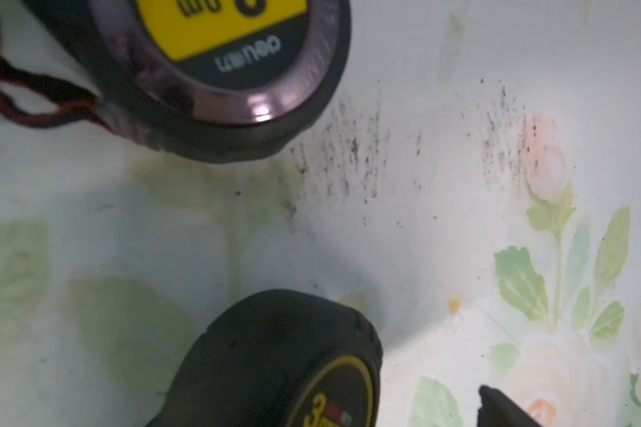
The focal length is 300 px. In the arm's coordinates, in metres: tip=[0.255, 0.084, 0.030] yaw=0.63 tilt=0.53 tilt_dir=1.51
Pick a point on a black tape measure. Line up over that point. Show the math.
Black tape measure: at (208, 44)
Where the gripper would land: (332, 404)
Offset right in the image ~ -0.035 m
Offset up in the image ~ 0.088 m
Image right, in the arm's axes = (cos(yaw), sin(yaw)) = (cos(0.63), sin(0.63)) = (0.808, 0.589)
Image up, in the arm's axes = (-sin(yaw), cos(yaw)) = (-0.589, 0.808)
Move = offset right * image right + offset up * image up = -0.035 * (0.808, 0.589) + 0.088 * (-0.589, 0.808) = (-0.080, 0.050) m
Goal = tip + move = (0.255, 0.084) + (-0.080, 0.050) = (0.175, 0.134) m
Distance to move = sqrt((-0.080)**2 + 0.050**2) = 0.094 m
Already lined up (within 0.02 m)? 0.094 >= 0.02, so no
